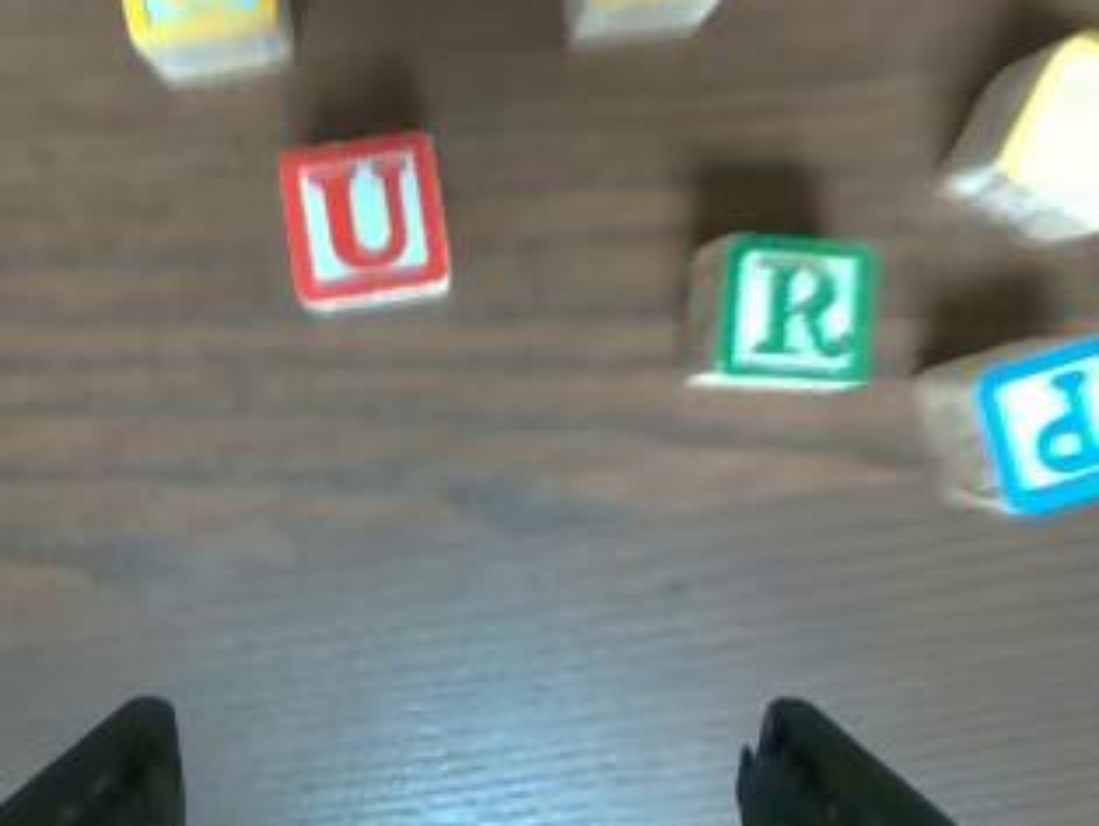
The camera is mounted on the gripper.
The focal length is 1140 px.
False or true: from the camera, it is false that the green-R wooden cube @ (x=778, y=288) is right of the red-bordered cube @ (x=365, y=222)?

False

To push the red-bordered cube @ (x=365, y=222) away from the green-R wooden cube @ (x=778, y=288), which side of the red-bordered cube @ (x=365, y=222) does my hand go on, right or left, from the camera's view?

Right

